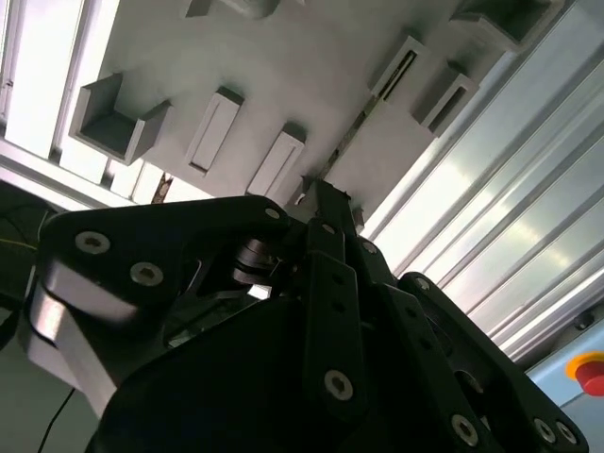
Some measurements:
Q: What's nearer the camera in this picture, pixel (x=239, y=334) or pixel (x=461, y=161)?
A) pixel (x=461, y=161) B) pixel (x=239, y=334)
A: B
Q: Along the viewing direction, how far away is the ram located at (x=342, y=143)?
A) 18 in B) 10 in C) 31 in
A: B
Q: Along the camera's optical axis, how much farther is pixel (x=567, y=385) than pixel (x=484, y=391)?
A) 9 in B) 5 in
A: A
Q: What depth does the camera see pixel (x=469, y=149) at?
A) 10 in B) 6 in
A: A
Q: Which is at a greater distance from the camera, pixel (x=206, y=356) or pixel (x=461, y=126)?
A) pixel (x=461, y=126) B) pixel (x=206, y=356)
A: A
